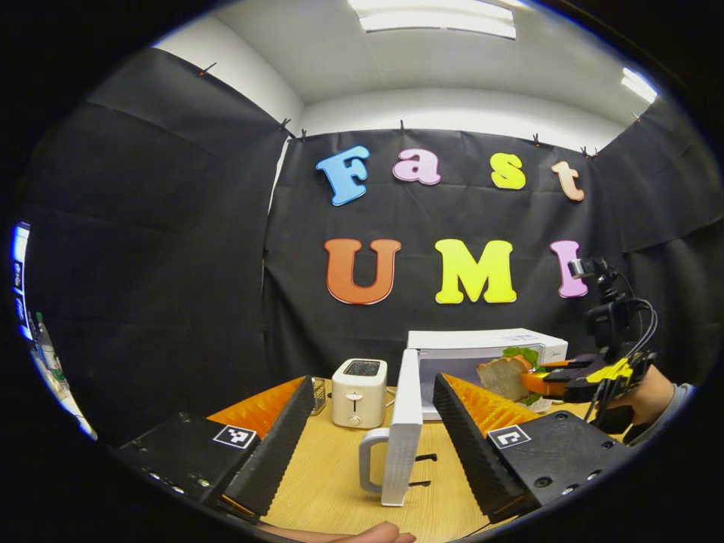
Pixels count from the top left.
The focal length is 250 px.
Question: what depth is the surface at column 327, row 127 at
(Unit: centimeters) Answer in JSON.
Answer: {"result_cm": 150.5}

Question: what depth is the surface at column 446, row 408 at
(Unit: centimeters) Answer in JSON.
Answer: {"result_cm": 11.1}

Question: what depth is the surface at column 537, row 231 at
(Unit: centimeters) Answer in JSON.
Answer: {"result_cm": 84.5}

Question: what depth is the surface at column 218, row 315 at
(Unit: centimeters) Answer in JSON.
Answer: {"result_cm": 74.7}

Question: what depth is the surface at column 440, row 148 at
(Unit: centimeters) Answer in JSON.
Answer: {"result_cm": 102.9}

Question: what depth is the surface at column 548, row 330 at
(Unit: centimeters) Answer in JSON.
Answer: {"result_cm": 75.0}

